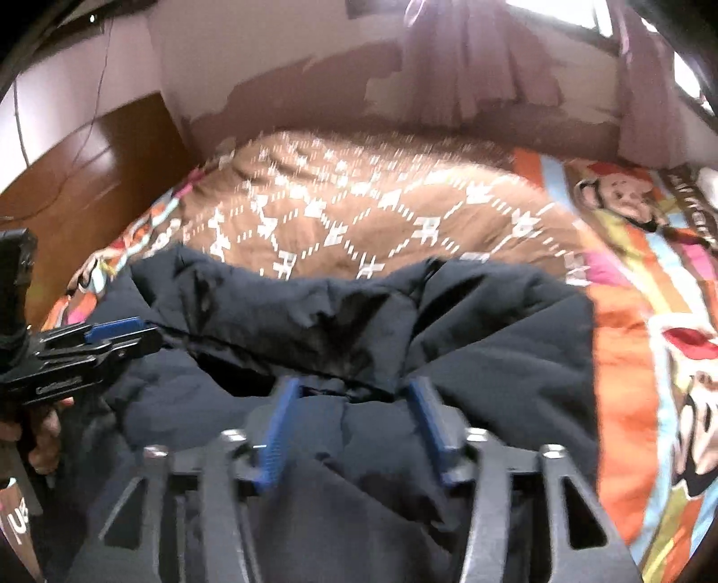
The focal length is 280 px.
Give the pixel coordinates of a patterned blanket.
(x=359, y=215)
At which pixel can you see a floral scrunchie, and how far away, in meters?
The camera can't see the floral scrunchie from here.
